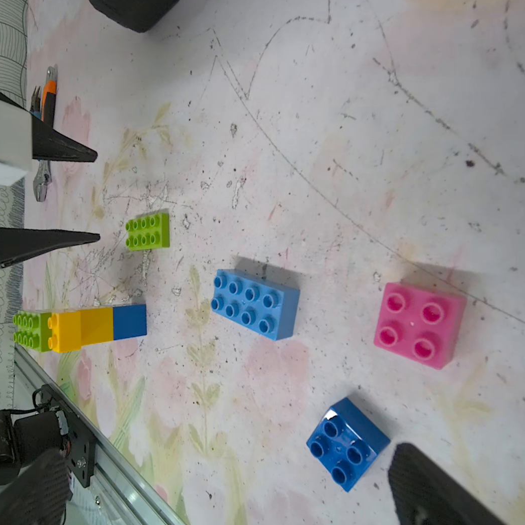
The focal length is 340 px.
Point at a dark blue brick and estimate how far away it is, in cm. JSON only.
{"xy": [346, 443], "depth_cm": 18.8}
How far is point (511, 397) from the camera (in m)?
0.152
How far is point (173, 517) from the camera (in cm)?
33.5
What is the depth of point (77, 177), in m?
0.495
